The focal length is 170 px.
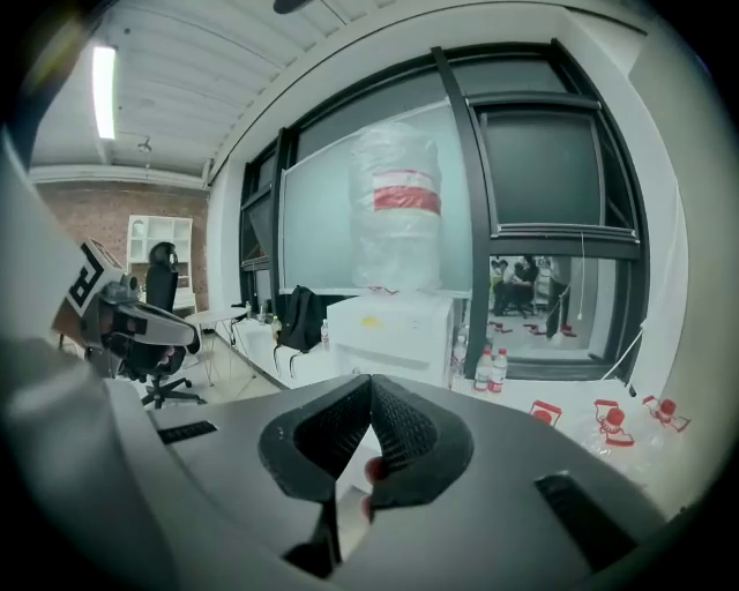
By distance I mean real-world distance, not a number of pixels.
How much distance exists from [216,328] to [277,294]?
1.695 meters

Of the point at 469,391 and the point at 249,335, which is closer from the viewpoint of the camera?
the point at 469,391

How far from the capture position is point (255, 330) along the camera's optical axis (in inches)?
58.93

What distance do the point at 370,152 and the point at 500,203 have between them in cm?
69.4

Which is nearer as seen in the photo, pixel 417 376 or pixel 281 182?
pixel 417 376

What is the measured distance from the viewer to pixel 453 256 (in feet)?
2.748

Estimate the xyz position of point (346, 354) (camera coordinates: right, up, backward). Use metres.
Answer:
(-0.067, -0.179, -0.456)

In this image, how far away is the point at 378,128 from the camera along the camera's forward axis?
1.140ft

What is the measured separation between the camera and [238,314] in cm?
106.4

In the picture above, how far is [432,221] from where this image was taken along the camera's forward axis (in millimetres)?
380

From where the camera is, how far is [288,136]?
56.58 inches

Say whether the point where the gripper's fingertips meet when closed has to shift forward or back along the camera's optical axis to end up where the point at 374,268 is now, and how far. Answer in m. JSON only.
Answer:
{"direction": "forward", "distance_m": 0.293}

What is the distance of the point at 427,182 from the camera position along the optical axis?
365 millimetres

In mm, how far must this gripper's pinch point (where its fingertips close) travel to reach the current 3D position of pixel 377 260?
312

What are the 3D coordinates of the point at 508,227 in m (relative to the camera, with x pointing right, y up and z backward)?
(0.611, 0.275, -0.637)

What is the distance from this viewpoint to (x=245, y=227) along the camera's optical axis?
6.284ft

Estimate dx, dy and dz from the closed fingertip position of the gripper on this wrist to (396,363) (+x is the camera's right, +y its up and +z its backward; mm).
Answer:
(66, -122, -287)

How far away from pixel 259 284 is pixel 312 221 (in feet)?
4.108

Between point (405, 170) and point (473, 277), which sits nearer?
point (405, 170)

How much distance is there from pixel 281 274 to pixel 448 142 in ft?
5.515

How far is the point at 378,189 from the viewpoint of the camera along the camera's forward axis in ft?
1.218

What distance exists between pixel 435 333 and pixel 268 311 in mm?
2022

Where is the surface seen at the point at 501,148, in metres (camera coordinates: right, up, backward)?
(0.671, 0.730, -0.621)

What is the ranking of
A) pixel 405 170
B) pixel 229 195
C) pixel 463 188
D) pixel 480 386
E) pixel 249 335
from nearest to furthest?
pixel 405 170
pixel 480 386
pixel 463 188
pixel 249 335
pixel 229 195

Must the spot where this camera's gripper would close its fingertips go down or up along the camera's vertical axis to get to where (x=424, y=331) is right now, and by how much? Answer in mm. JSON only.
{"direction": "down", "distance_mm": 28}

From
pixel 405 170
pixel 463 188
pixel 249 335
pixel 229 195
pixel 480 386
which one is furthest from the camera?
pixel 229 195

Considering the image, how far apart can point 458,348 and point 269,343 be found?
4.324ft
